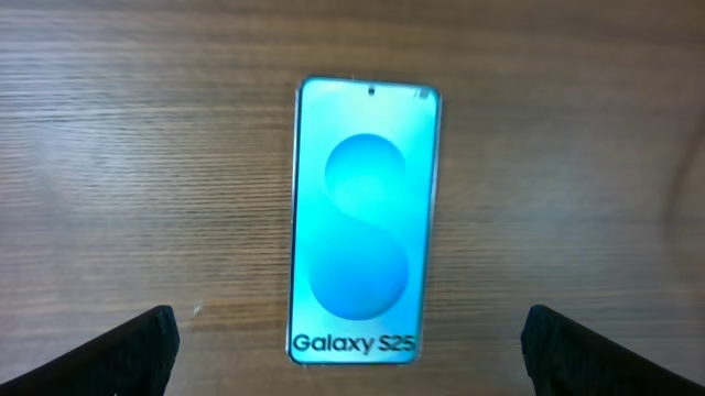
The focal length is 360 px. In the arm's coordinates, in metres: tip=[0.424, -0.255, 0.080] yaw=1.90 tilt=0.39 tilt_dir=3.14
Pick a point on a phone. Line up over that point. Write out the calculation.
Phone: at (366, 144)
Spot straight below the gripper: (328, 250)
Gap right in the image: about 0.018 m
Gap up in the image: about 0.053 m
Image right, in the arm's axes = (cos(yaw), sin(yaw)) = (cos(1.90), sin(1.90)) = (-0.323, 0.946)
Image up, in the arm's axes = (-sin(yaw), cos(yaw)) = (-0.946, -0.323)
Move = gap right * image right + gap up * image up = 0.018 * (-0.323, 0.946) + 0.053 * (-0.946, -0.323) = (-0.056, 0.000) m
New position = tip + move = (0.424, -0.255) + (-0.056, 0.000) = (0.368, -0.255) m
Length of the move = sqrt((-0.056)^2 + 0.000^2) = 0.056 m
Lined up already (within 0.02 m)? 0.056 >= 0.02, so no
